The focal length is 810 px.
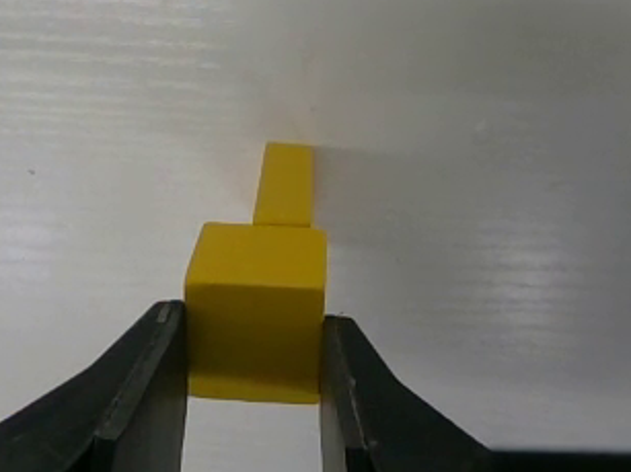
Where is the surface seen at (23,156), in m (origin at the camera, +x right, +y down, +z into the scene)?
(-0.077, -0.021, 0.211)

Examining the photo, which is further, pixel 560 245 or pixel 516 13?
pixel 560 245

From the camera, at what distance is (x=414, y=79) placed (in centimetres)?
19.9

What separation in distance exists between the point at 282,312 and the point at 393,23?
0.281 feet

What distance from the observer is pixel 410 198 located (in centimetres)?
21.2

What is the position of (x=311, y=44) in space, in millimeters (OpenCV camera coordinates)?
(-1, -47, 196)

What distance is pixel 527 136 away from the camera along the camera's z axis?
204 millimetres

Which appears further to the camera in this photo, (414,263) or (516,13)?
(414,263)

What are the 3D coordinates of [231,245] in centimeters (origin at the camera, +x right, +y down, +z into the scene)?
(-1.6, 0.2, 15.4)

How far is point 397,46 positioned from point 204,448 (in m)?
0.134

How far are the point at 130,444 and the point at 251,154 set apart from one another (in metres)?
0.128

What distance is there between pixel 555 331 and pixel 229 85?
11.2cm

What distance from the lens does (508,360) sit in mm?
230

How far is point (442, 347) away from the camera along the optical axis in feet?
0.753

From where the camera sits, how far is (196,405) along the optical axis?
24.0 centimetres

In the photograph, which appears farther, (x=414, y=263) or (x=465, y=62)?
(x=414, y=263)

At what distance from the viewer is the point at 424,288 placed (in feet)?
0.728

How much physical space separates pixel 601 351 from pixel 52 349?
0.157 meters

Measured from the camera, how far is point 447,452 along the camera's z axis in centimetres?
8.3

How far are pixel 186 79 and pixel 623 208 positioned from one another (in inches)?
4.60

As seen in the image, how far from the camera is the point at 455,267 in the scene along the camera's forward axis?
8.63 inches
